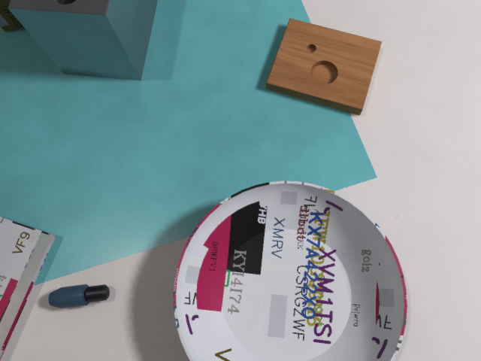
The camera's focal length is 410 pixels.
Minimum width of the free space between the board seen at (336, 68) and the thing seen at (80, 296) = 17.9 centimeters
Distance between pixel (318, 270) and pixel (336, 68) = 14.7 centimeters
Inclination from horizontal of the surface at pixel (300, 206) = 45 degrees
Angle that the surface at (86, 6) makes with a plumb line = 90 degrees
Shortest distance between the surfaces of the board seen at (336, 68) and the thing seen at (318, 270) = 7.6 centimeters
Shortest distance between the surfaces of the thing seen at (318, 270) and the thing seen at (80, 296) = 5.4 centimeters
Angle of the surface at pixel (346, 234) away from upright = 47 degrees
